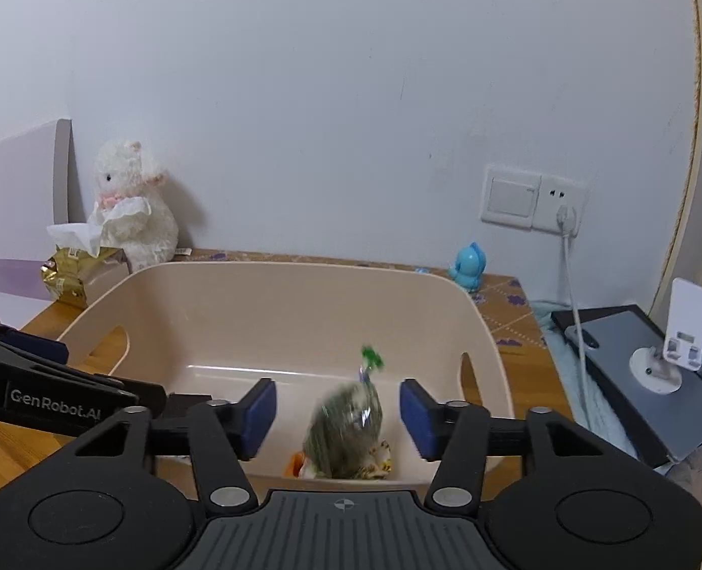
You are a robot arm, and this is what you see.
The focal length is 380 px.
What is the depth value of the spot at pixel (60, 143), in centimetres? 55.1cm
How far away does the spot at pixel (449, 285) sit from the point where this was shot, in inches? 11.9in
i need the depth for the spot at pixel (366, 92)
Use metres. 0.500m
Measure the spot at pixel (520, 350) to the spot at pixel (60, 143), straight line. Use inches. 34.5in
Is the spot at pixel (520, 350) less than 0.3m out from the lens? No
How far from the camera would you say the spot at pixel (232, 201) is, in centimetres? 61.2cm
